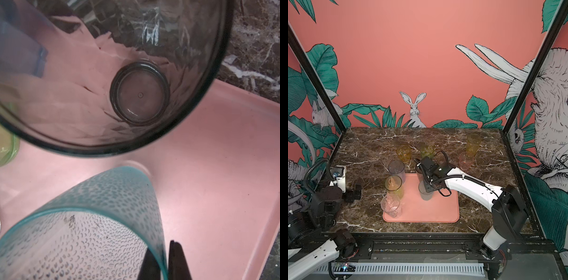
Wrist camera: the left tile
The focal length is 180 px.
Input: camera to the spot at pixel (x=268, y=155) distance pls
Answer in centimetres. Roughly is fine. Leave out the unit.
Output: 18
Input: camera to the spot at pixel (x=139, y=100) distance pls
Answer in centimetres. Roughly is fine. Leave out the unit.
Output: 19
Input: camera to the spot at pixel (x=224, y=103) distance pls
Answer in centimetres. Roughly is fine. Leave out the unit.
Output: 18
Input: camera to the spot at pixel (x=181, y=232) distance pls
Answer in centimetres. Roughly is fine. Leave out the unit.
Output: 19
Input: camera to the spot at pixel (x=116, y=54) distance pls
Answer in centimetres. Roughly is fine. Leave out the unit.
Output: 19
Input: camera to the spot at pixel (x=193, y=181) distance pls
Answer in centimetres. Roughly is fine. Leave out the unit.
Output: 19
